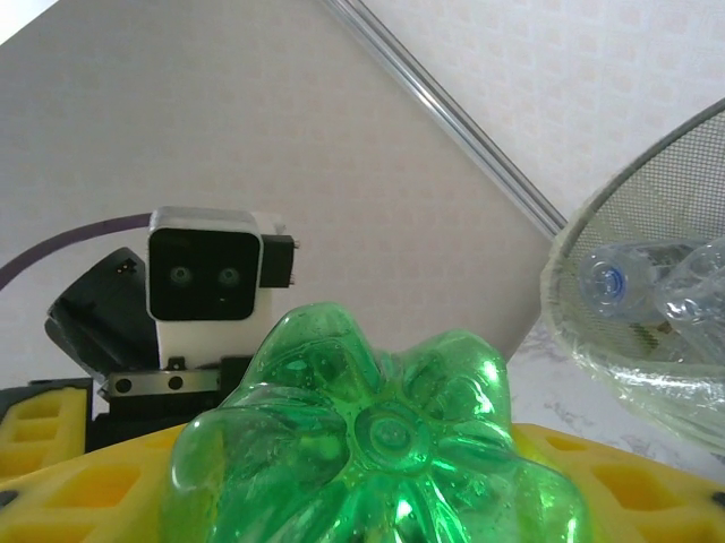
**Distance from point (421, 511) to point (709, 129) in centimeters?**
41.1

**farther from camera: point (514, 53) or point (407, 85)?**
point (407, 85)

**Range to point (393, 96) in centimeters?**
84.7

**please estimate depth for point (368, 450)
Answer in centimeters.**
6.8

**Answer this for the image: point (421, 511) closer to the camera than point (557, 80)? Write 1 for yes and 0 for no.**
1

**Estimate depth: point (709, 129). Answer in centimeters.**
34.4

